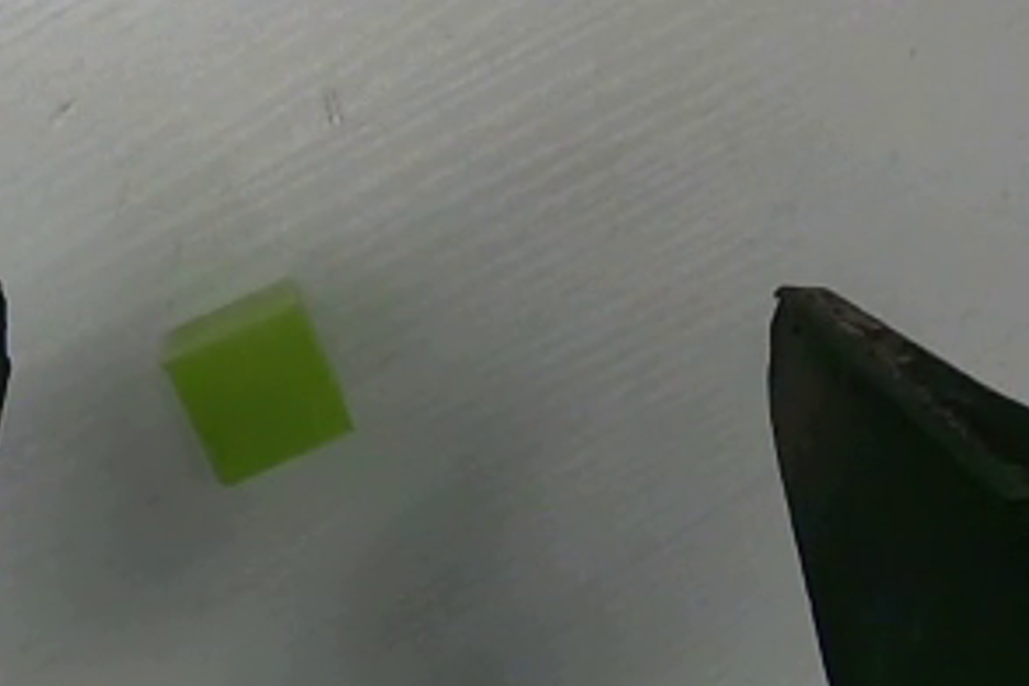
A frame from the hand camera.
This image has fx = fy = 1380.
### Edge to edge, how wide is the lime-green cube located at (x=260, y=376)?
0.03 metres

